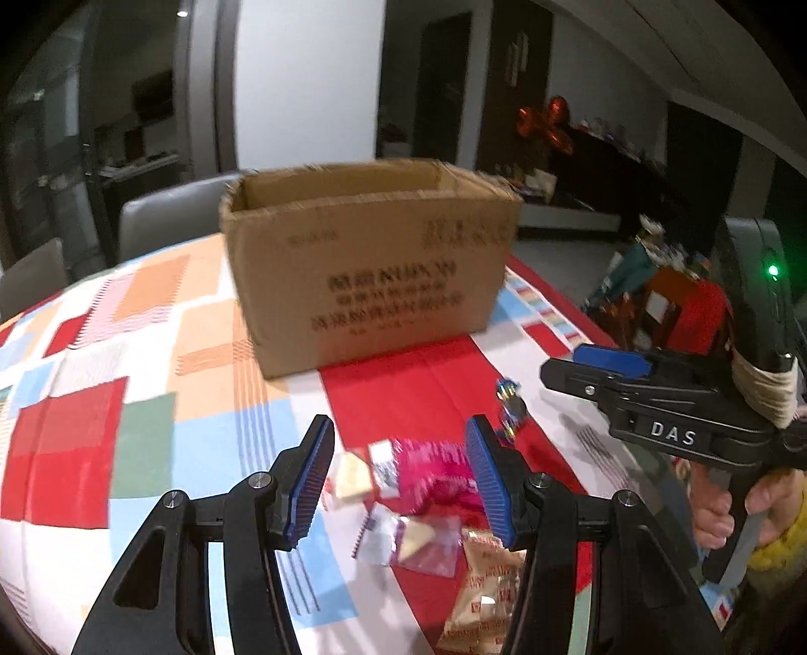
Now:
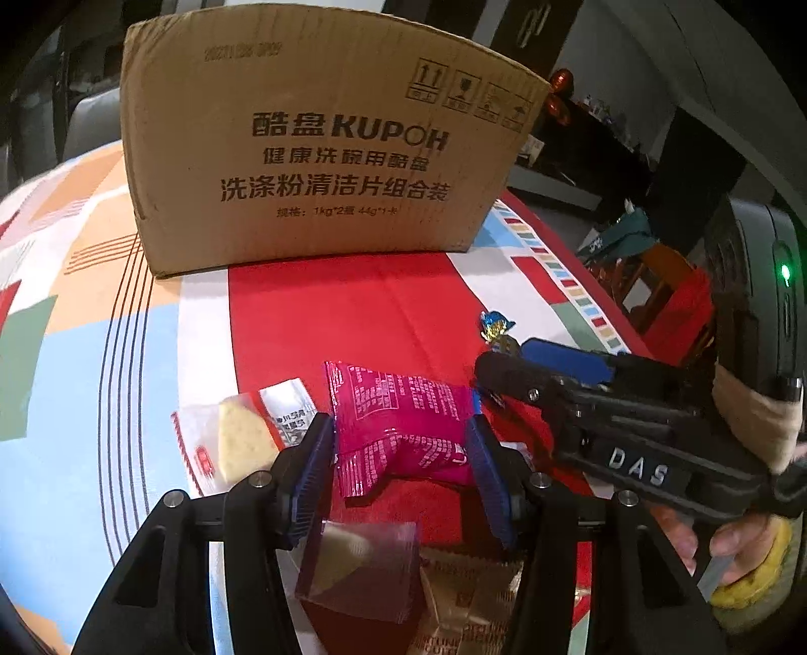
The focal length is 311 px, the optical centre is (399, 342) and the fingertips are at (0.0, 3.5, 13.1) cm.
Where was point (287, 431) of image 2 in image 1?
[381, 473]
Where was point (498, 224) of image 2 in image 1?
[510, 297]
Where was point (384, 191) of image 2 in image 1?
[418, 309]
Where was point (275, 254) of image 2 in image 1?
[350, 357]
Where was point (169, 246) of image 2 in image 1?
[277, 360]
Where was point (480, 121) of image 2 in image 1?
[475, 247]
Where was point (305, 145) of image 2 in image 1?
[363, 291]
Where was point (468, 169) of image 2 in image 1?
[473, 279]
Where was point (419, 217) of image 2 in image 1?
[445, 318]
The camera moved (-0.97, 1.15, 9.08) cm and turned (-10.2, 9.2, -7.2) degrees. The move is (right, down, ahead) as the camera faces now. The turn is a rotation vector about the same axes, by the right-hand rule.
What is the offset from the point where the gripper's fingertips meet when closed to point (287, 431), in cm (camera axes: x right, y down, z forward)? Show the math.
Same point in image 1: (381, 473)
Lens distortion: too large to triangulate
Depth by eye ≈ 11.6 cm
Right of the camera ≈ -4.5 cm
Down from the camera ≈ 3.6 cm
Offset = (right, down, depth) - fingertips = (-4.5, 3.6, 11.6) - (0.0, 3.5, 13.1) = (-4.5, 0.1, -1.5) cm
Between the fingers? maybe
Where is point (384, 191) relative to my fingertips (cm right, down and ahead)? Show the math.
Same point in image 1: (418, 309)
Lens distortion: too large to triangulate
Depth by eye ≈ 16.5 cm
Right of the camera ≈ -0.9 cm
Down from the camera ≈ -8.8 cm
Offset = (right, down, depth) - fingertips = (-0.9, -8.8, 16.5) - (0.0, 3.5, 13.1) = (-0.9, -12.3, 3.4) cm
Between the fingers? no
